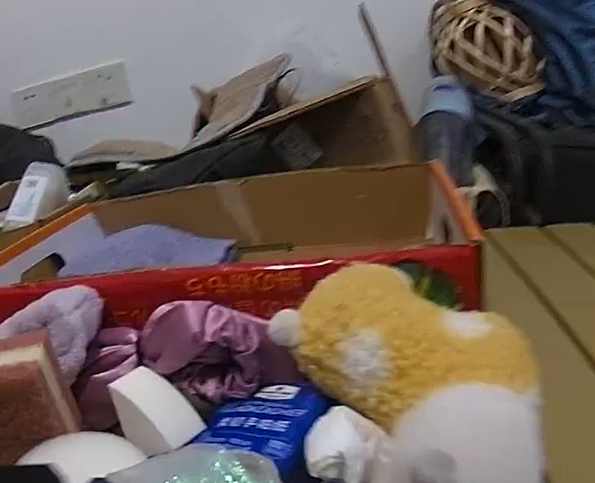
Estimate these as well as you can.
Query: Based on this photo, what's the distance between pixel [473, 287] and pixel [386, 371], in millimeters?
Result: 88
Query: Relative to the camera, is pixel [473, 287] nearer than pixel [386, 371]? True or false?
Result: false
Query: Camera-to-pixel [81, 140] range, in millimeters?
Result: 1087
Query: Does pixel [80, 23] lie farther from the camera than pixel [261, 146]? True or false?
Result: true
Query: Estimate the camera's range to pixel [460, 122]. Measure in millimeters.
Result: 658
Query: Please give distance of pixel [81, 140] from pixel [261, 146]. Measure in millimeters.
Result: 664
